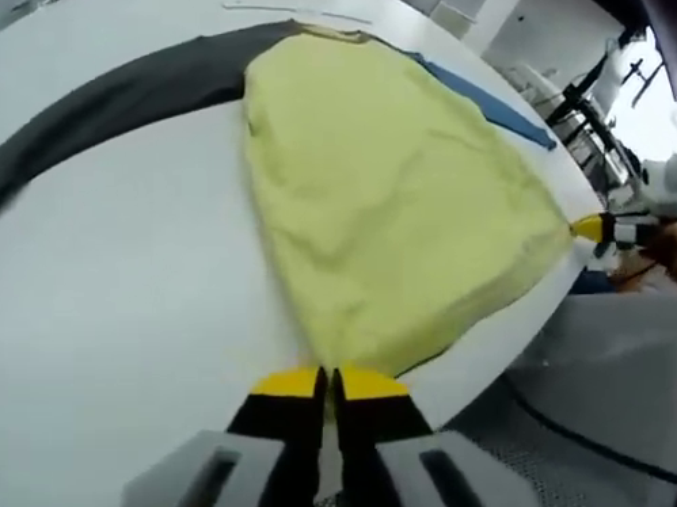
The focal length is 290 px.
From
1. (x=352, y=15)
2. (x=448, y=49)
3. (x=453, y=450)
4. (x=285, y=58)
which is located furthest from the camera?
(x=448, y=49)

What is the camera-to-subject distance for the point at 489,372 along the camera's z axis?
0.537ft

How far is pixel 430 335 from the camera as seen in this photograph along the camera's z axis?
15.4cm

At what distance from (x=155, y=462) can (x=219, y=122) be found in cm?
22.0

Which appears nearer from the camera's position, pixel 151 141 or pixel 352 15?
pixel 151 141

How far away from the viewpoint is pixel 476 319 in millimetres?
177

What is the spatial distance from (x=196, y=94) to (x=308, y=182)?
134 millimetres

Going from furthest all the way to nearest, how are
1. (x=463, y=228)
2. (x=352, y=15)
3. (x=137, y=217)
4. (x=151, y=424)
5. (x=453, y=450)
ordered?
(x=352, y=15) > (x=463, y=228) > (x=137, y=217) > (x=151, y=424) > (x=453, y=450)

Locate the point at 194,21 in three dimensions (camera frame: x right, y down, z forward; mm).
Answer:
(-197, -326, 261)

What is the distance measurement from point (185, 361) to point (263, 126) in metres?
0.158

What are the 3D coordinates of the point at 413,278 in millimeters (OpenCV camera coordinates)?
(45, 15, 168)

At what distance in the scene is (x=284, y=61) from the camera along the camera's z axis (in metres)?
0.234

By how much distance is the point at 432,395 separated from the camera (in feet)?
0.475

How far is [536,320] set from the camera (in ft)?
0.663

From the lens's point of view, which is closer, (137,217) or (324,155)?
(137,217)

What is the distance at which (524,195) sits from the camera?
269 mm

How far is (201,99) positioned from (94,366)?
206 mm

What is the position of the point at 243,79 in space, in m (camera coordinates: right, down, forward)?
(-0.084, -0.157, 0.213)

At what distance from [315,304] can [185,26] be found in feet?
1.292

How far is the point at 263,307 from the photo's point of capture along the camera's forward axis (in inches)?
5.46

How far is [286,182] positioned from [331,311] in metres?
0.082

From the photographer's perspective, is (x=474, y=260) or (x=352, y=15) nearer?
(x=474, y=260)

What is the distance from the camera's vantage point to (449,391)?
0.149 metres
